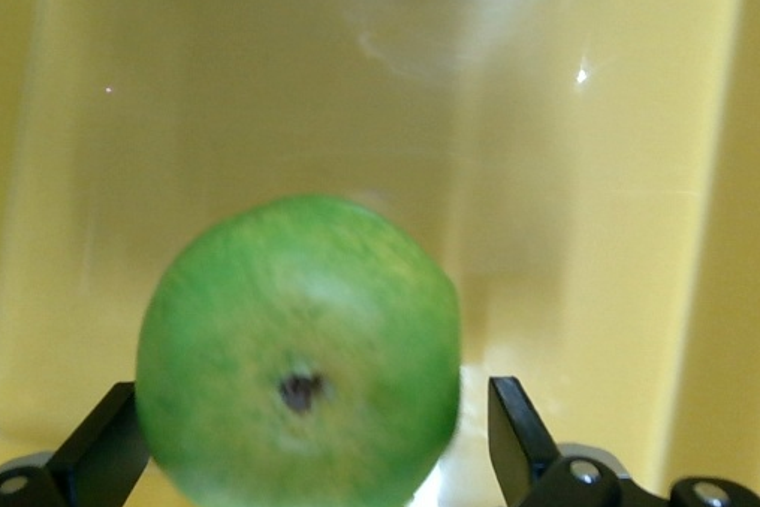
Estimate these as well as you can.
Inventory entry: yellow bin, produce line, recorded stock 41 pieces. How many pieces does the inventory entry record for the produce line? The entry records 41 pieces.
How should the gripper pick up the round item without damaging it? Close the fingers gently around its sides and lift slowly so the skin doesn't bruise.
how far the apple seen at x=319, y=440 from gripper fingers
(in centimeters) 5.1 cm
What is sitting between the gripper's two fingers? A round green fruit
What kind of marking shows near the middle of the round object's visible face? A small dark brown spot
